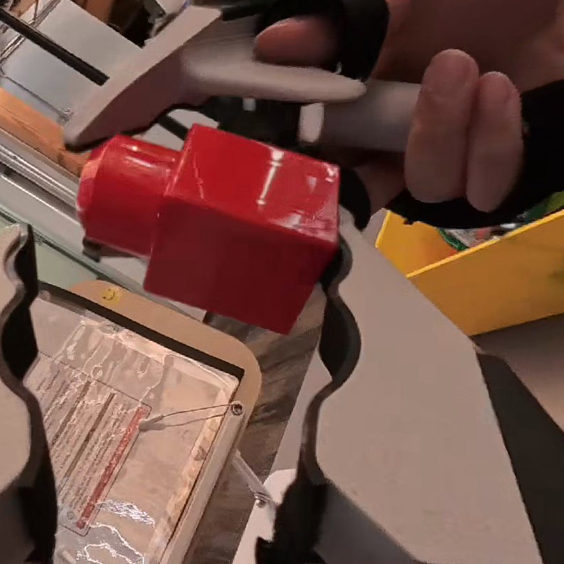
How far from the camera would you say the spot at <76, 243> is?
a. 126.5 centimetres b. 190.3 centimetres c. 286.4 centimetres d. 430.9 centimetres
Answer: d. 430.9 centimetres
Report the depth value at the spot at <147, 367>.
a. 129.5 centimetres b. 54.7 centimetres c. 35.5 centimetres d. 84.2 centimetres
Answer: b. 54.7 centimetres
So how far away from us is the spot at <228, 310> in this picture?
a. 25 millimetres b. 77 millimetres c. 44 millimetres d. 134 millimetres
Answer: d. 134 millimetres
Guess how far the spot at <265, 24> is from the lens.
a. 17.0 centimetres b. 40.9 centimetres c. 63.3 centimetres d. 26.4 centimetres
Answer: a. 17.0 centimetres
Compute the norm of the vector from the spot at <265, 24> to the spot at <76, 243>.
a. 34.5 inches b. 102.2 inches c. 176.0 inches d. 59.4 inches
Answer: c. 176.0 inches
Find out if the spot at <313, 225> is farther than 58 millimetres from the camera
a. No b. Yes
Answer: b. Yes
